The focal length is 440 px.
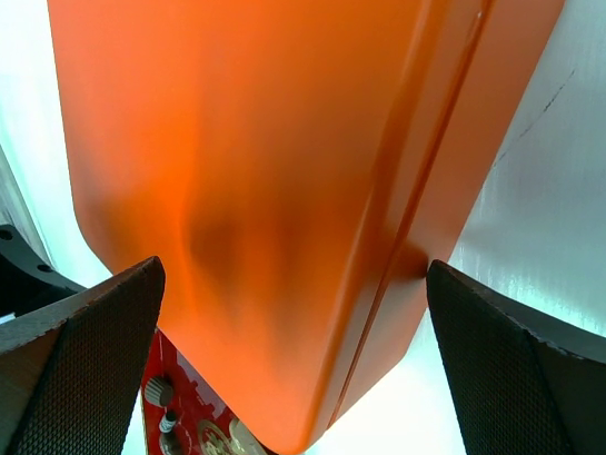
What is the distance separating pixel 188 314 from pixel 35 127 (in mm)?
385

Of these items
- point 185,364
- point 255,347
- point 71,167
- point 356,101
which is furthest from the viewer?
point 185,364

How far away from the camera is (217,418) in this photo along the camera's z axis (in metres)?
0.331

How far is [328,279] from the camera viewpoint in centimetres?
11.0

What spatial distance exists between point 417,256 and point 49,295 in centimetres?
20.0

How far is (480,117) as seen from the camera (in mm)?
109

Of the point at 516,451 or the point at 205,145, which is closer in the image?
the point at 516,451

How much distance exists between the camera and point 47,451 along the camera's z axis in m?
0.084

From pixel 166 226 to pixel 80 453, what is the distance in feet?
0.269

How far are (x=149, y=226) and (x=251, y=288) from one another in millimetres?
61

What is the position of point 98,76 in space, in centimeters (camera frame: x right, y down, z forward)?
(-8.0, -5.9, 16.7)

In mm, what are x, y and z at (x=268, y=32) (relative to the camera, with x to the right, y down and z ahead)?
(-8, -44, 98)

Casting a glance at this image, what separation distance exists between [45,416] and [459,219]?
0.408ft

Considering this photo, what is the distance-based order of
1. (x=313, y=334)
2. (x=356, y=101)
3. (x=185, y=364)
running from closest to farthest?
(x=356, y=101) < (x=313, y=334) < (x=185, y=364)

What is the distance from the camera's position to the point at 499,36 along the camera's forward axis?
0.093 m

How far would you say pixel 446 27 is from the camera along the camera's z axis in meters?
0.077

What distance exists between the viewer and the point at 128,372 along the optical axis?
121 mm

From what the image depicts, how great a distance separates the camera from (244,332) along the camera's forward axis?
14.6 centimetres

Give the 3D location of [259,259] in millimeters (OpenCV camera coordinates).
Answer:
(-13, 9, 127)

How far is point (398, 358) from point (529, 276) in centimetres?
6.3

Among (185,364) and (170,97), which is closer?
(170,97)

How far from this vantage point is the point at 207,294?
155mm

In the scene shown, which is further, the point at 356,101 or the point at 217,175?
the point at 217,175
